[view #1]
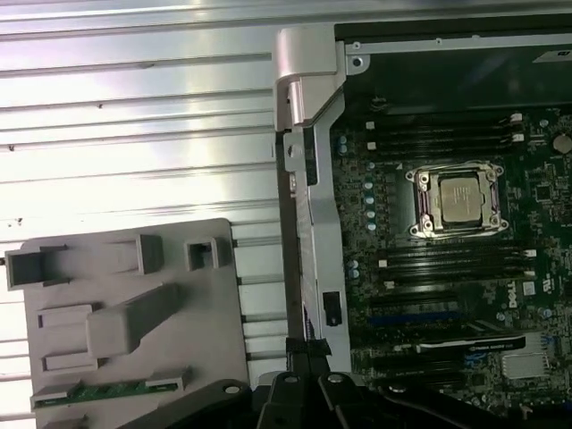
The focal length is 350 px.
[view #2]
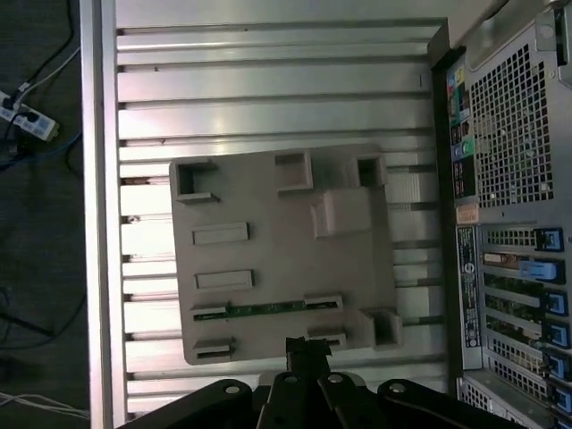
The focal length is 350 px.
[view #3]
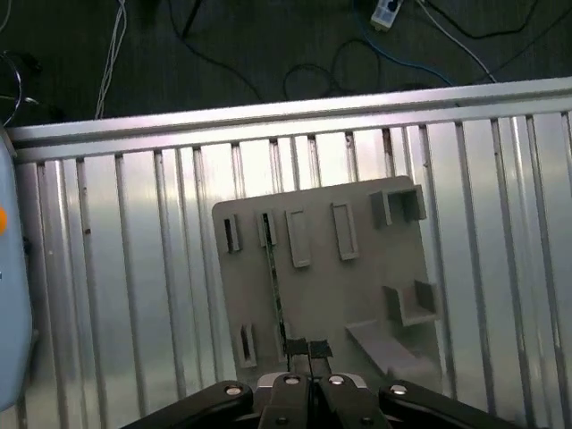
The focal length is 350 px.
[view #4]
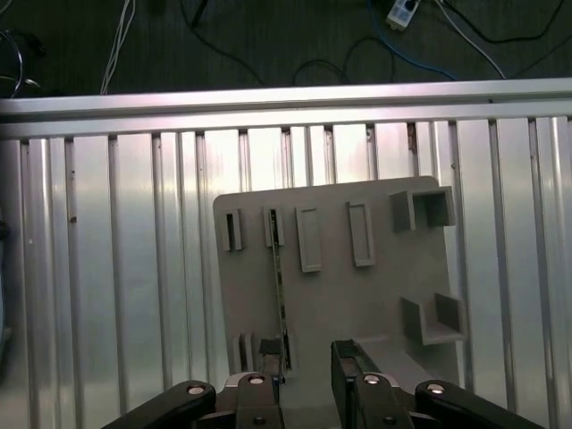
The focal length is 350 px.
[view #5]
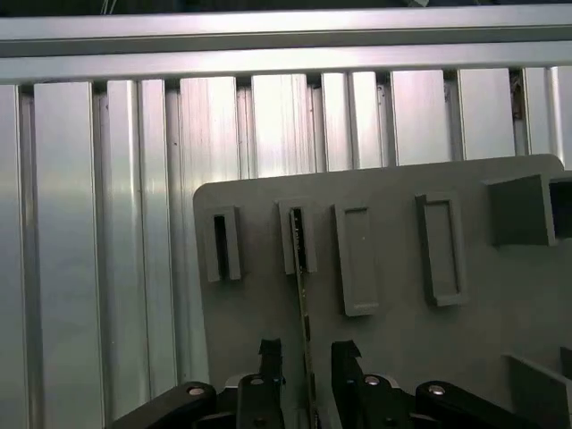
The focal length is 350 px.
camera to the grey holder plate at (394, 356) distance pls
0.187 metres.

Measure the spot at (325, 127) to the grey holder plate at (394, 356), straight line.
0.131 metres.

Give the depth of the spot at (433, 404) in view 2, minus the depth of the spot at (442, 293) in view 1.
-0.251 metres.

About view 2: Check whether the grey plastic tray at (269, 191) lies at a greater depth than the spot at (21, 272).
Nope.

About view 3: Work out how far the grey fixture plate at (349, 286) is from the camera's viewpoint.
0.356 metres.

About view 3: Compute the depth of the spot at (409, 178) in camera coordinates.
0.367 metres.

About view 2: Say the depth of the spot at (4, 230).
1.184 metres.

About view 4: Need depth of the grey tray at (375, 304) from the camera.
0.318 metres.

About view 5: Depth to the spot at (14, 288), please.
0.190 metres.

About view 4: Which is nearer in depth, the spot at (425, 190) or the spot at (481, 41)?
The spot at (425, 190).

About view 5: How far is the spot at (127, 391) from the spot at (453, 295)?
0.181 metres.

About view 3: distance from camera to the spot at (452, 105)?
0.380 metres.

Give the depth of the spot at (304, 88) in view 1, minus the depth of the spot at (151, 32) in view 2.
-0.161 metres.

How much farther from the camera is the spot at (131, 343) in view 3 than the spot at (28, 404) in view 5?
0.168 metres.

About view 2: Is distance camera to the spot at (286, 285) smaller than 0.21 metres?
Nope.

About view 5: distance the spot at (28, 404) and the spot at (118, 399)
0.047 metres.

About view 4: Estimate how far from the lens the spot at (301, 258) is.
0.308 metres.

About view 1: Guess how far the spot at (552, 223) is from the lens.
0.361 metres.

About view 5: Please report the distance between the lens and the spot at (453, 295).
0.180 metres.

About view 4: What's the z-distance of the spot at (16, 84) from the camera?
1.058 metres.

